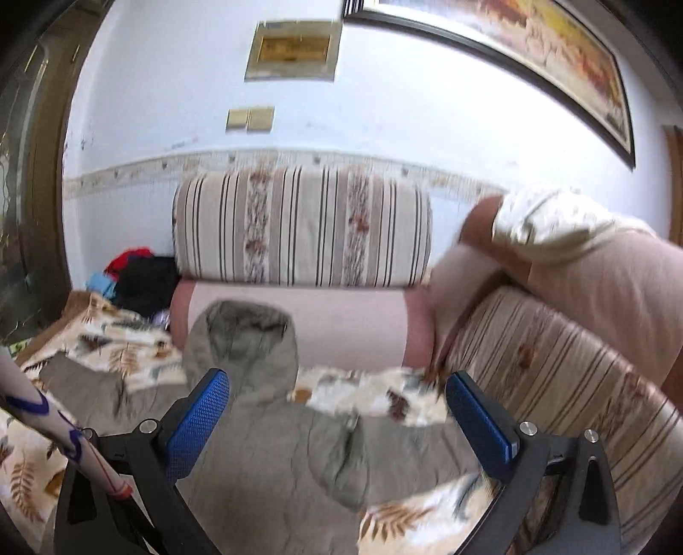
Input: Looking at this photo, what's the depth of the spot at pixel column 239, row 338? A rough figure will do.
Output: It's roughly 629 mm from the lens.
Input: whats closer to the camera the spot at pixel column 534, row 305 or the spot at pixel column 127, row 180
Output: The spot at pixel column 534, row 305.
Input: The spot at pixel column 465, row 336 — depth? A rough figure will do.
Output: Around 654 mm.
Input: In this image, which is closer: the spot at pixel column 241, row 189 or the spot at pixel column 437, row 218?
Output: Going with the spot at pixel column 241, row 189.
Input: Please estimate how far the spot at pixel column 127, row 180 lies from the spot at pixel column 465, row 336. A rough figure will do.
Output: Around 1391 mm.
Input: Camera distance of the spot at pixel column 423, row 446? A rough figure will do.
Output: Roughly 439 mm.
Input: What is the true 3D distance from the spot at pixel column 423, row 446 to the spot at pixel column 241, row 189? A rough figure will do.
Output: Roughly 768 mm in a straight line.
